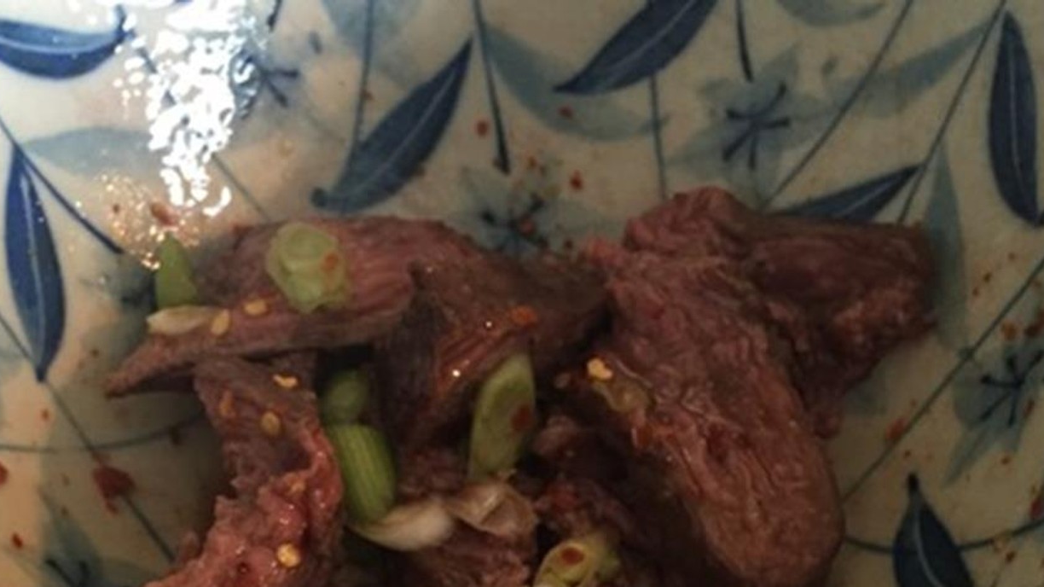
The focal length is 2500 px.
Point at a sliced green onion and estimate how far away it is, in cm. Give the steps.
Pixel: (503, 417)
Edges: (484, 478), (522, 355)
Size in pixels = sqrt((522 - 484)^2 + (478 - 355)^2) = 129 px
Actual size: about 1.7 cm
Depth = focal length * actual size / size in pixels = 2500 * 1.7 / 129 = 32.9 cm
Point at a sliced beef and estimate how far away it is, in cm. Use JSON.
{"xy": [713, 453], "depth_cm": 32.0}
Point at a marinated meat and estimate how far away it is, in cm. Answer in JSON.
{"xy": [613, 456], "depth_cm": 32.9}
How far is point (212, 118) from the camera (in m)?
0.367
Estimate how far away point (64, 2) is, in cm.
35.4
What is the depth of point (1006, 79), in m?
0.329
